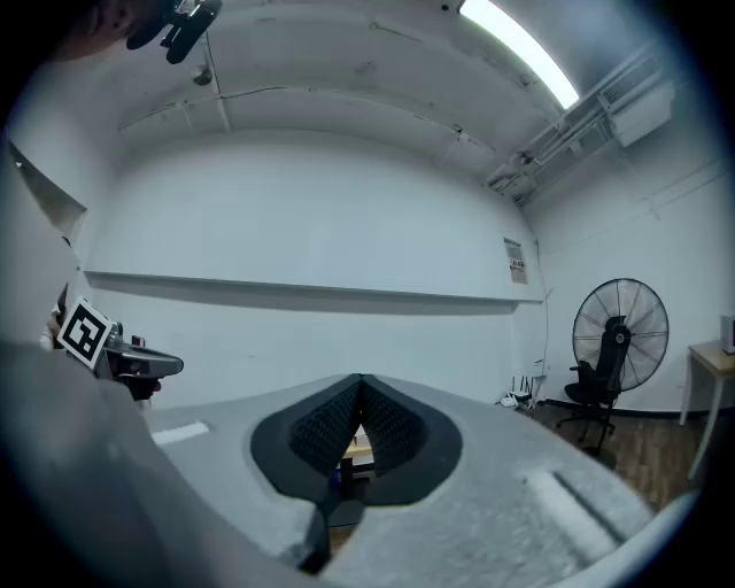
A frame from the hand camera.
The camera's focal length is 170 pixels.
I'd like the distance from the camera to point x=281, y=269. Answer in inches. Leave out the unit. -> 41.5
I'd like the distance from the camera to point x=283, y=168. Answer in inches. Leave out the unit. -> 46.7
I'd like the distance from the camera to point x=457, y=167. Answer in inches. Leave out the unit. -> 66.5
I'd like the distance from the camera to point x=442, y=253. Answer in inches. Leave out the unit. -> 54.3
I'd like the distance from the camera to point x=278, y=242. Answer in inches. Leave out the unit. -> 42.5
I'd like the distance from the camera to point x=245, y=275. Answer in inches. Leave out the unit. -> 39.0
